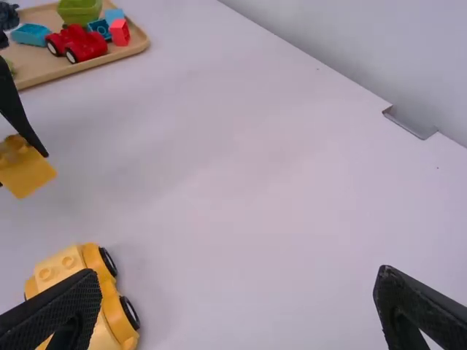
gripper aperture needed for the block near [119, 28]? No need to be exact. 29 mm
Along the viewing direction, how far away is the car near [80, 45]? No need to be exact. 439 mm
Check the length of the block near [119, 28]. No need to be exact. 42 mm
How long would a straight line from the block near [119, 28] to the car near [80, 45] be? No need to be exact. 67 mm
Distance of the block near [119, 28] from the lens? No need to be exact. 461 mm
